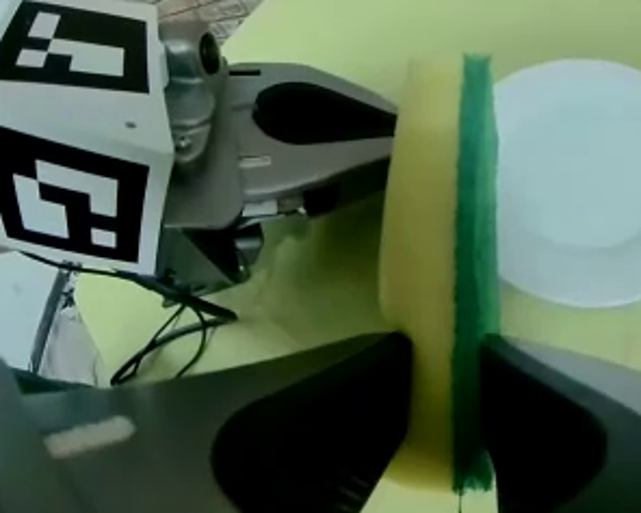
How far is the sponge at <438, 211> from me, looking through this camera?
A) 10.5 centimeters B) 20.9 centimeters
A) 10.5 centimeters
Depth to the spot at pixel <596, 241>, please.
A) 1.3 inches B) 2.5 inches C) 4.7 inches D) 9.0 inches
C) 4.7 inches
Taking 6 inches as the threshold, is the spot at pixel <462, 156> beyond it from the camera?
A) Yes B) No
B) No
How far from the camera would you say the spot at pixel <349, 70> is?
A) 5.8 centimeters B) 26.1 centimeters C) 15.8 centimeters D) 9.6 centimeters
B) 26.1 centimeters
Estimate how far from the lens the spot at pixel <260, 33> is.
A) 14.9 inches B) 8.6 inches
A) 14.9 inches
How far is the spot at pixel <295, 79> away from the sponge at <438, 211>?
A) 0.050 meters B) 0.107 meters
B) 0.107 meters
